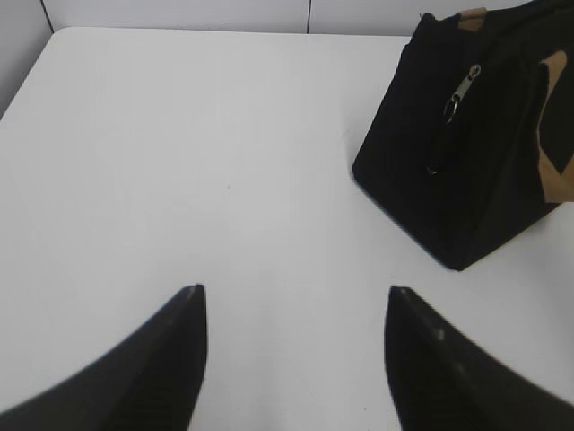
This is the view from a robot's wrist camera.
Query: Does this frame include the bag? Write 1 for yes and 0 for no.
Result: 1
